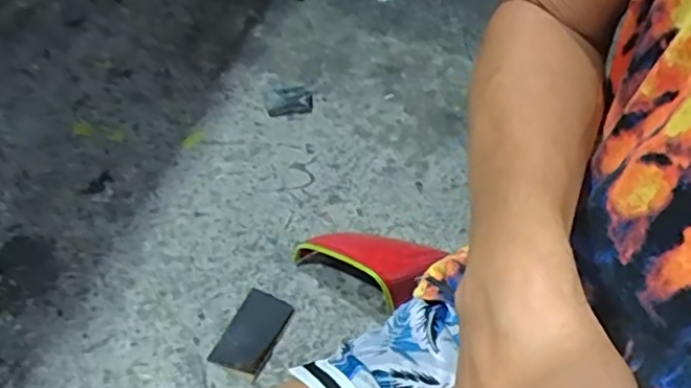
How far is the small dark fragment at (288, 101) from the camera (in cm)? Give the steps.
Endpoints: (264, 103), (312, 97)
Physical size ≈ 8.1 cm
Size in pixels = √((312 − 264)² + (103 − 97)²) = 48 px
Focal length ≈ 630 px
Depth = focal length × physical size / size in pixels = 630 × 8.1 / 48 = 106.3 cm
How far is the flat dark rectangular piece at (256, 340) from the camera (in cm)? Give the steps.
Endpoints: (275, 297), (230, 369)
Physical size ≈ 11.5 cm
Size in pixels = √((275 − 230)² + (369 − 297)²) = 85 px
Depth = focal length × physical size / size in pixels = 630 × 11.5 / 85 = 85.2 cm
